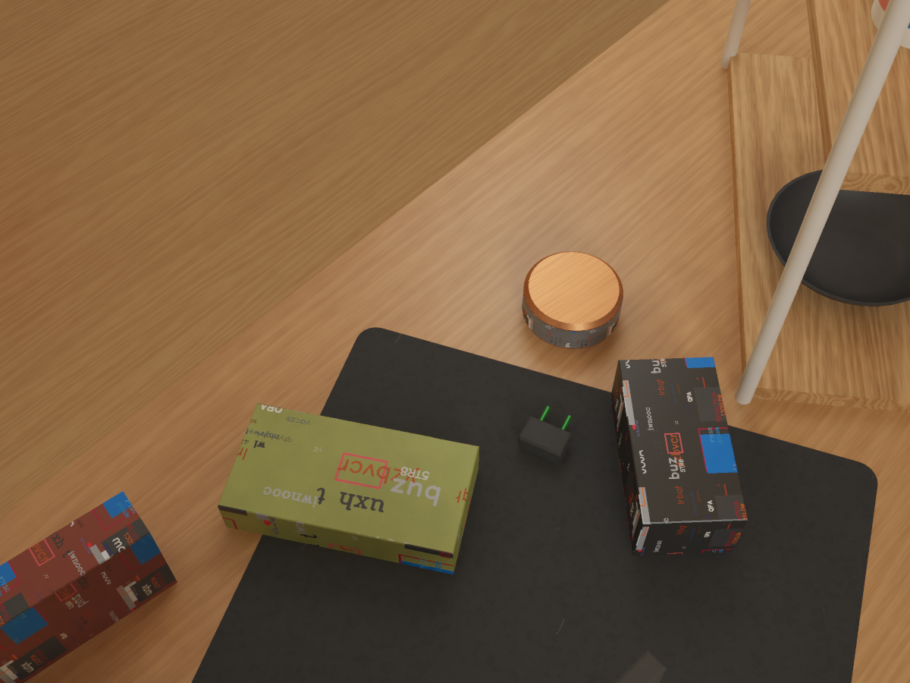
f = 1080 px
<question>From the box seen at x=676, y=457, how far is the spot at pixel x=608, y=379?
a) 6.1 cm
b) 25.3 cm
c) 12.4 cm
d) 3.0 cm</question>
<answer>c</answer>
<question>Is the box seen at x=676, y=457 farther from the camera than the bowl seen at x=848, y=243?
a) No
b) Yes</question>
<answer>a</answer>
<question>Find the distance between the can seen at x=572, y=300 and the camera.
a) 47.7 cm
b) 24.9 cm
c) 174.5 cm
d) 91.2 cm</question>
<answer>d</answer>
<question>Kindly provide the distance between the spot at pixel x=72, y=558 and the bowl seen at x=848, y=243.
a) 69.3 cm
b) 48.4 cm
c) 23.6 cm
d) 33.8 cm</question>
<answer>a</answer>
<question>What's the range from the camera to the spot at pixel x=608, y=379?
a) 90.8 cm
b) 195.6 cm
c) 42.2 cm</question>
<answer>a</answer>
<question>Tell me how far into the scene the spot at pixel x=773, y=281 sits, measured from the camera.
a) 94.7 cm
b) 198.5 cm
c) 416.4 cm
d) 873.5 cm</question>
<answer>a</answer>
